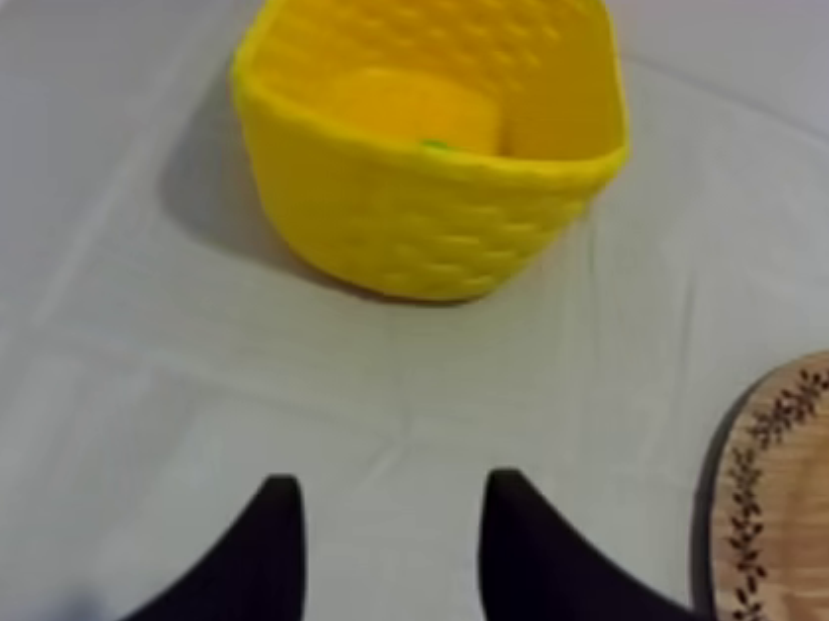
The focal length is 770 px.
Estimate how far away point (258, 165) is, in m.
0.365
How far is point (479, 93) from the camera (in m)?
0.510
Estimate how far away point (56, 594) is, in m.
0.302
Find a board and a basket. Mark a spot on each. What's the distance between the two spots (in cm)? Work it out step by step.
Board: at (798, 525), depth ≈ 36.8 cm
Basket: at (432, 204), depth ≈ 33.8 cm
Offset across the image ≈ 26.0 cm
Depth offset = 36.8 − 33.8 = 3.0 cm
Straight-line distance = √(offset across the image² + depth offset²) = √(26.0² + 3.0²) = 26.2 cm
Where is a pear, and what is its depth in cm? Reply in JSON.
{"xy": [422, 111], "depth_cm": 49.9}
